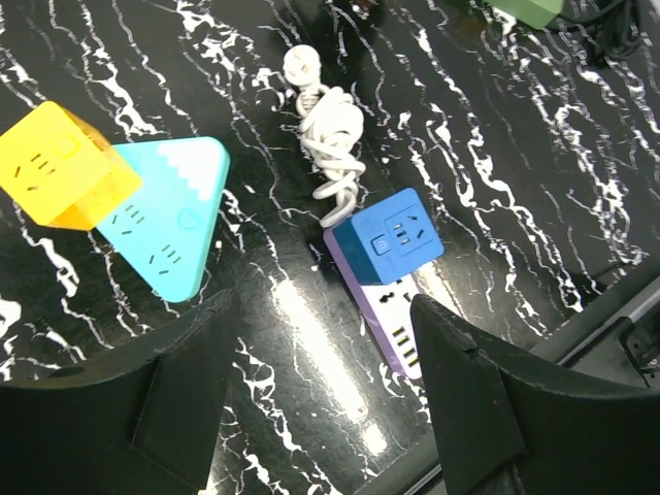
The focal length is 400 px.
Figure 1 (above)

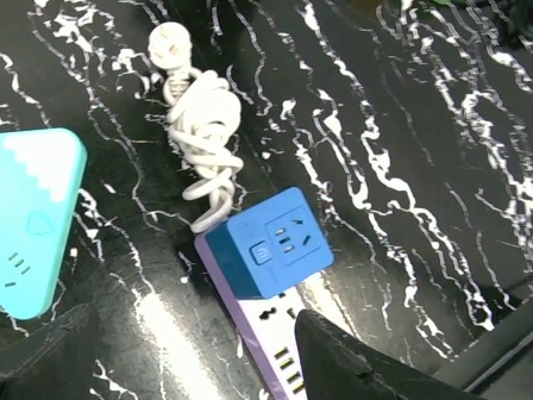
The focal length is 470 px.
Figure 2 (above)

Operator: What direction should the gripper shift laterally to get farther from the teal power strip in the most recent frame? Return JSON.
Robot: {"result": "right"}
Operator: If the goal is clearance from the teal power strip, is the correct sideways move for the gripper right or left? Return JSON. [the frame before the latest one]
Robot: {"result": "right"}
